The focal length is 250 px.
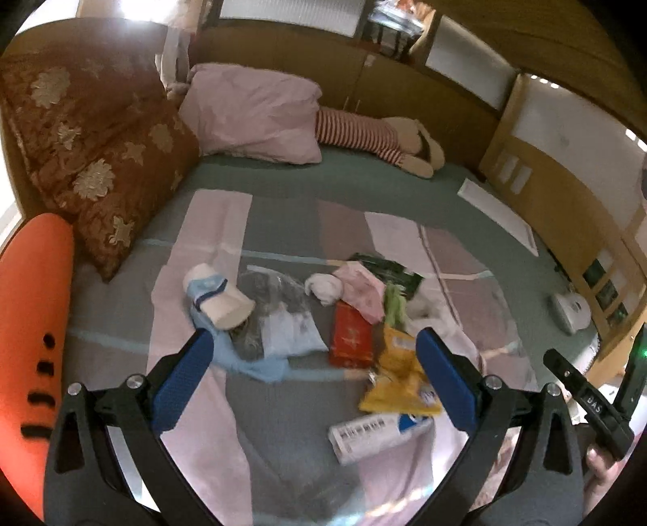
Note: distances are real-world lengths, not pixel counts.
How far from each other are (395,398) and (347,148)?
37.18 inches

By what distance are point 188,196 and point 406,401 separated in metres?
0.55

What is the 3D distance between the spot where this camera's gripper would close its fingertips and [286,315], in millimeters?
189

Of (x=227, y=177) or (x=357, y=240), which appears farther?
(x=227, y=177)

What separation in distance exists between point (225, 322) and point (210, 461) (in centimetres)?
17.2

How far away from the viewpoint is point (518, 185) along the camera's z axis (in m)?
1.10

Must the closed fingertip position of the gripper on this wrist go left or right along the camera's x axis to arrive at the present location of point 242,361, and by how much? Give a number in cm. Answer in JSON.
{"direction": "left", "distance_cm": 8.4}

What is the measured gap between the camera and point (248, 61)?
87.7cm

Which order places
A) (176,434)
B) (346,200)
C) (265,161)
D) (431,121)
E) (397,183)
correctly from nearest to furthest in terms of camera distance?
(176,434)
(346,200)
(265,161)
(397,183)
(431,121)

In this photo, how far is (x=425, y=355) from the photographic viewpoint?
0.10 m

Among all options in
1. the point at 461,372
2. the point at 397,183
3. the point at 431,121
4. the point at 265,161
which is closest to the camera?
the point at 461,372

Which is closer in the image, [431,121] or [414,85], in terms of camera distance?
[414,85]

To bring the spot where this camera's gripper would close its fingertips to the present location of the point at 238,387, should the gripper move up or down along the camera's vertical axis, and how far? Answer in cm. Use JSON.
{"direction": "down", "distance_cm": 11.8}

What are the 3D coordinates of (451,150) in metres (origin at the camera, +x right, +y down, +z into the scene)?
(0.890, -0.717, 1.319)

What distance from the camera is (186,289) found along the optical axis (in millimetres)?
295

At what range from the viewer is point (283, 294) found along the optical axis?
1.244 ft

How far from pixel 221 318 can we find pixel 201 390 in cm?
9.4

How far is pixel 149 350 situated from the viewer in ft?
0.84

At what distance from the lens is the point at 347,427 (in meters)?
0.24

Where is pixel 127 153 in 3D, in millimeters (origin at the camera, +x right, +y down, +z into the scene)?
(-317, -184, 307)

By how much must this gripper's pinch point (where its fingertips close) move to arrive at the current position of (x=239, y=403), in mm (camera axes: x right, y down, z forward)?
(-87, 133, 119)

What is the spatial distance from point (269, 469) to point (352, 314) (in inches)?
9.50

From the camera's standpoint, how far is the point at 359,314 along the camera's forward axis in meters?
0.36

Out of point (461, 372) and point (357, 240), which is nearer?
point (461, 372)

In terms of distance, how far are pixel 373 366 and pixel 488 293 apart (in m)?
0.39

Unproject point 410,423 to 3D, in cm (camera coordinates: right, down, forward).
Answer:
(12.2, 20.4, 24.6)

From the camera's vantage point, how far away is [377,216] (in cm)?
60.9
